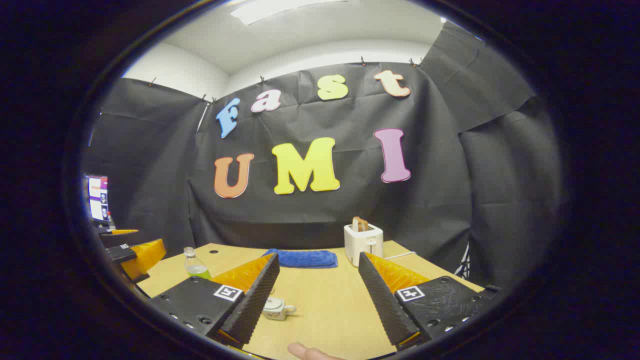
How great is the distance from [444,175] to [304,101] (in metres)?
0.981

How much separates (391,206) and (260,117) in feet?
3.357

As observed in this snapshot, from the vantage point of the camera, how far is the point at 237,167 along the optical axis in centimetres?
92.3

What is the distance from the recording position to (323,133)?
0.860m

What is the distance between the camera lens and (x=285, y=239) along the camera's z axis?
2.661 feet

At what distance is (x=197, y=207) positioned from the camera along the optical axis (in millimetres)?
922

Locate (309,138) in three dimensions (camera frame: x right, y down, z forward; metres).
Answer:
(-0.065, -0.282, 0.868)

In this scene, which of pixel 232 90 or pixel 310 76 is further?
pixel 232 90

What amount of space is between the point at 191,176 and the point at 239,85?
119.7cm

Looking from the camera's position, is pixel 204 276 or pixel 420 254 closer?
pixel 204 276

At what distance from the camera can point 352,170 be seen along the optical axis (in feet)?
2.589

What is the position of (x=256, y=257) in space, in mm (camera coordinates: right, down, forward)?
(-331, 427, 688)

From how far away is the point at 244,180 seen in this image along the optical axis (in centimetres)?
89.7

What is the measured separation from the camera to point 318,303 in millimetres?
329

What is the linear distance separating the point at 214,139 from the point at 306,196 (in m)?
0.913

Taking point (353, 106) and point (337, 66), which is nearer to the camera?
point (353, 106)

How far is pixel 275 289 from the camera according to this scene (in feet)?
1.318
